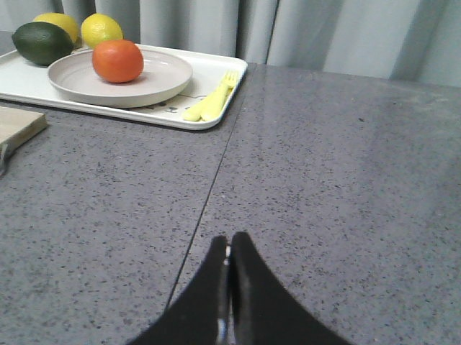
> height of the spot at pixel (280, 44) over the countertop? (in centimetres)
approx. 4 centimeters
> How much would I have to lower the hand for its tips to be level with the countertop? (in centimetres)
approx. 12 centimeters
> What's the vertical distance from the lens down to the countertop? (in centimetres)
approx. 21 centimeters
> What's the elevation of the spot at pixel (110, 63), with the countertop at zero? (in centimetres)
approx. 4 centimeters
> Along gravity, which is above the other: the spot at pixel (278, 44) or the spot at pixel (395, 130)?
the spot at pixel (278, 44)
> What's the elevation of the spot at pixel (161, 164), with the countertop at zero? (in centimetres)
approx. 0 centimeters
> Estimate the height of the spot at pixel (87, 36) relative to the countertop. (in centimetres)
approx. 4 centimeters
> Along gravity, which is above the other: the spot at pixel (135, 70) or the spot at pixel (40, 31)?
the spot at pixel (40, 31)
